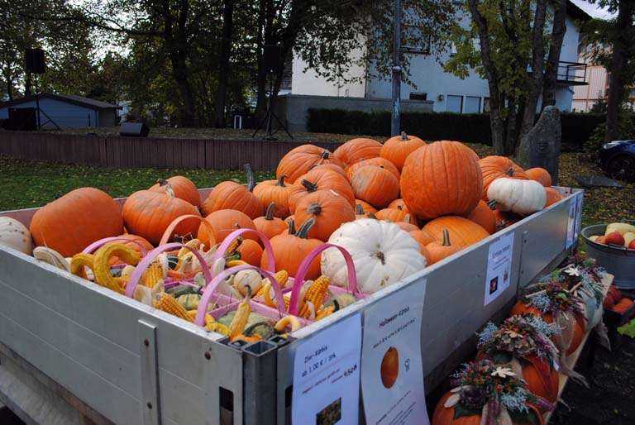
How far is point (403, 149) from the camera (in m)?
3.79
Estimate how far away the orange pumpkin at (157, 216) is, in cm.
264.8
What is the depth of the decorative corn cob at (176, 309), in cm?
143.7
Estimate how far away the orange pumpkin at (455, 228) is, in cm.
276.2
